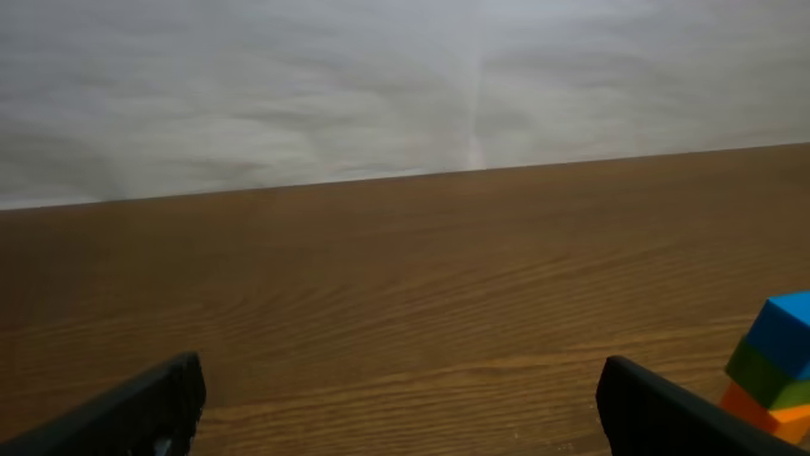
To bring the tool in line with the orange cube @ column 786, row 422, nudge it right.
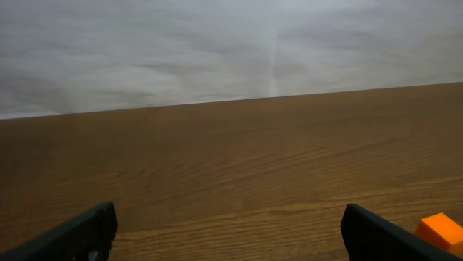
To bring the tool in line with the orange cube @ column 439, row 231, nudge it right.
